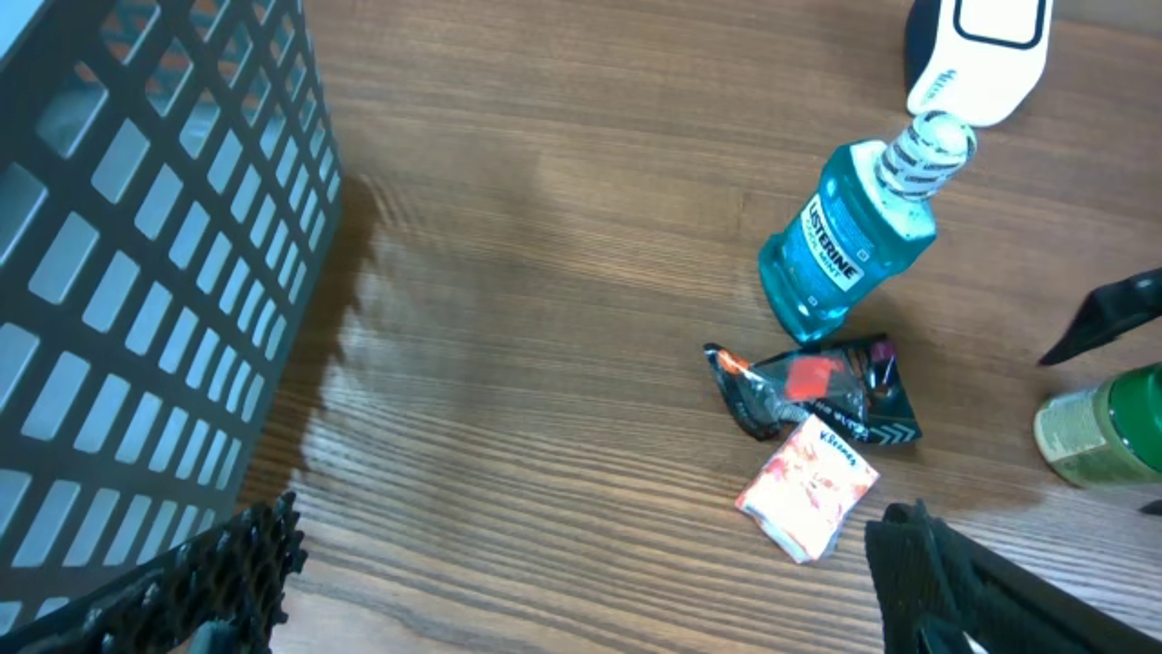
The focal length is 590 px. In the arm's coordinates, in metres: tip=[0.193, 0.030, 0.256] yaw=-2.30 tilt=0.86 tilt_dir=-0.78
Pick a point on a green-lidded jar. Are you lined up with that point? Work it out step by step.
Green-lidded jar: at (1099, 424)
Going straight down, the gripper lands at: (547, 568)
Offset right in the image ≈ 0.326 m
Offset up in the image ≈ 0.082 m
Image right, in the arm's axes = (cos(yaw), sin(yaw)) = (cos(-2.30), sin(-2.30)) = (-0.666, -0.746)
Image up, in the arm's axes = (-sin(yaw), cos(yaw)) = (0.746, -0.666)
Move = offset right * image right + offset up * image up = 0.326 * (-0.666, -0.746) + 0.082 * (0.746, -0.666) = (-0.156, -0.298) m
New position = tip + move = (0.193, 0.030) + (-0.156, -0.298) = (0.037, -0.268) m
Length of the move = sqrt((-0.156)^2 + (-0.298)^2) = 0.336 m
Lined up (within 0.02 m)? 0.336 >= 0.02, so no
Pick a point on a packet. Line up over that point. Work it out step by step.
Packet: at (817, 478)
Going straight down, the gripper lands at: (547, 568)
Offset right in the image ≈ 0.157 m
Offset up in the image ≈ 0.051 m
Image right, in the arm's axes = (cos(yaw), sin(yaw)) = (cos(-2.30), sin(-2.30)) = (-0.666, -0.746)
Image up, in the arm's axes = (-sin(yaw), cos(yaw)) = (0.746, -0.666)
Move = offset right * image right + offset up * image up = 0.157 * (-0.666, -0.746) + 0.051 * (0.746, -0.666) = (-0.067, -0.151) m
New position = tip + move = (0.193, 0.030) + (-0.067, -0.151) = (0.126, -0.121) m
Length of the move = sqrt((-0.067)^2 + (-0.151)^2) = 0.165 m
Lined up before the move (within 0.02 m)? 0.165 >= 0.02, so no
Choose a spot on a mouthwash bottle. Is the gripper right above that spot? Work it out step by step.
Mouthwash bottle: at (861, 229)
Going straight down, the gripper lands at: (547, 568)
Offset right in the image ≈ 0.160 m
Offset up in the image ≈ 0.169 m
Image right, in the arm's axes = (cos(yaw), sin(yaw)) = (cos(-2.30), sin(-2.30)) = (-0.666, -0.746)
Image up, in the arm's axes = (-sin(yaw), cos(yaw)) = (0.746, -0.666)
Move = offset right * image right + offset up * image up = 0.160 * (-0.666, -0.746) + 0.169 * (0.746, -0.666) = (0.020, -0.232) m
New position = tip + move = (0.193, 0.030) + (0.020, -0.232) = (0.213, -0.202) m
Length of the move = sqrt(0.020^2 + (-0.232)^2) = 0.233 m
Lined up (within 0.02 m)? 0.233 >= 0.02, so no
